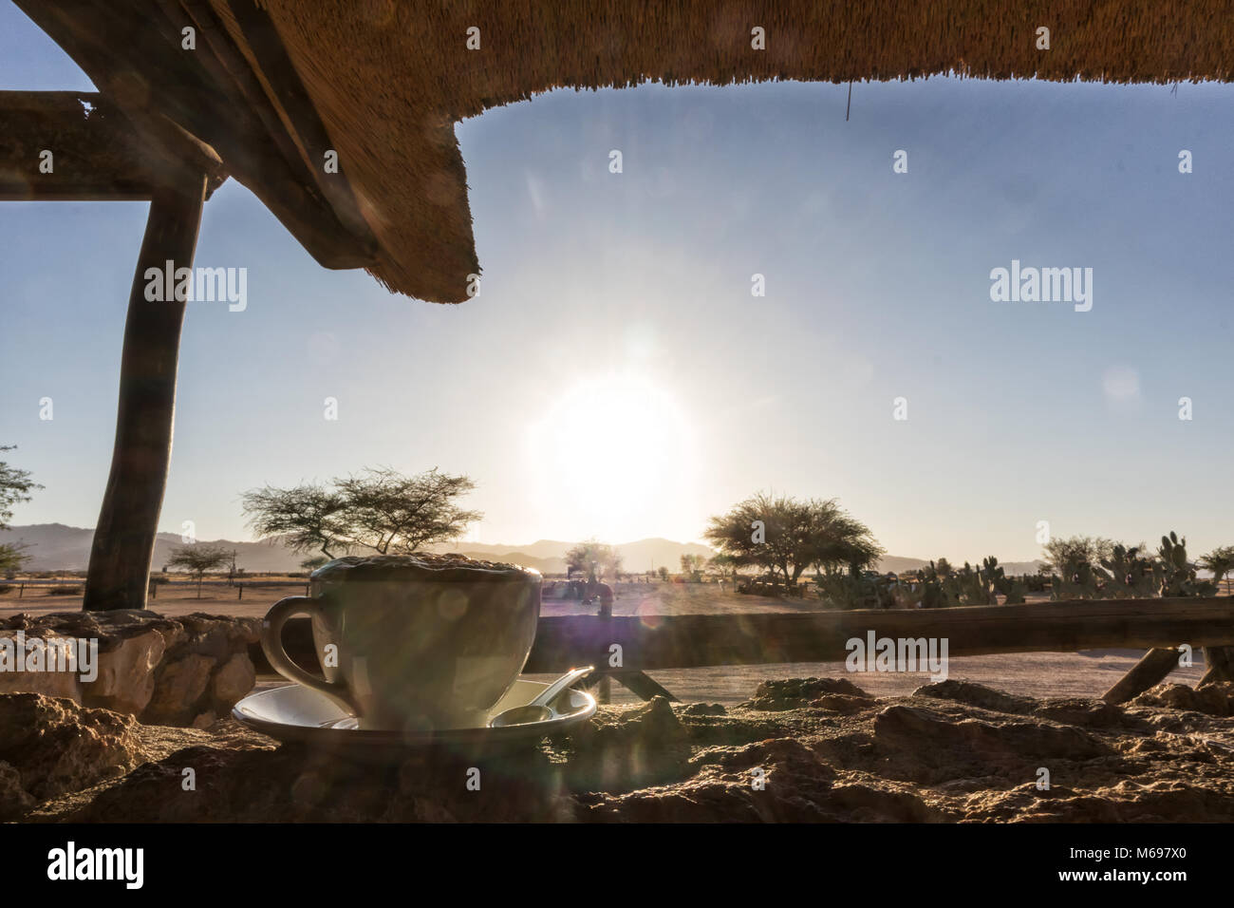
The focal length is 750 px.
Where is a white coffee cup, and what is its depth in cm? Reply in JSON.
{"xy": [412, 636], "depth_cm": 29.4}
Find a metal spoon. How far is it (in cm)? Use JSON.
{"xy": [539, 702], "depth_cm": 36.3}
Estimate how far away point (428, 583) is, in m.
0.29
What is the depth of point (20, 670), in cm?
43.7
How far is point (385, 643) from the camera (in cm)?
29.6
